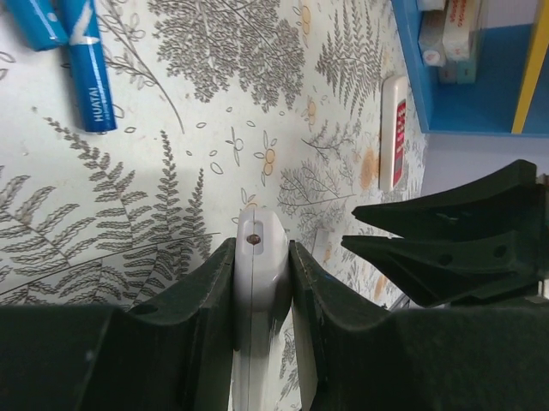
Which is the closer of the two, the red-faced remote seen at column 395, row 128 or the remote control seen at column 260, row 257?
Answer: the remote control
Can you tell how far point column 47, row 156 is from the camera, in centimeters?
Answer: 10.4 cm
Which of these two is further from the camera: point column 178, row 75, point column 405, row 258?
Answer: point column 405, row 258
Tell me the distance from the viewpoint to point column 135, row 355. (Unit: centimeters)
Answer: 4.1 cm
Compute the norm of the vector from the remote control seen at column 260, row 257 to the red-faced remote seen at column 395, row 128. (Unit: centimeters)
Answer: 31.9 cm
